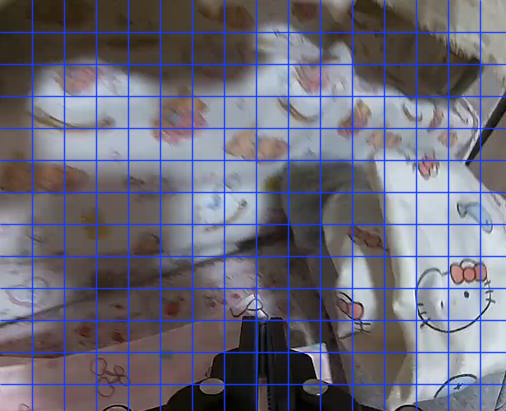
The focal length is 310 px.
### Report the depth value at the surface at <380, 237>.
14.2 cm

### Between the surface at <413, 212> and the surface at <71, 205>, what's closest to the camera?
the surface at <413, 212>

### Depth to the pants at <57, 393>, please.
11.4 cm

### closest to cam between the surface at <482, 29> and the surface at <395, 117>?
the surface at <482, 29>

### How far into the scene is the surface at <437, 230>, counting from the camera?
12.4 cm

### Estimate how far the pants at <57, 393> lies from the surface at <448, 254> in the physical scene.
20.6 cm

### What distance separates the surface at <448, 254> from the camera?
12.1 cm

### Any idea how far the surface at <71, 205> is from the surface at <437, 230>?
18.2 cm

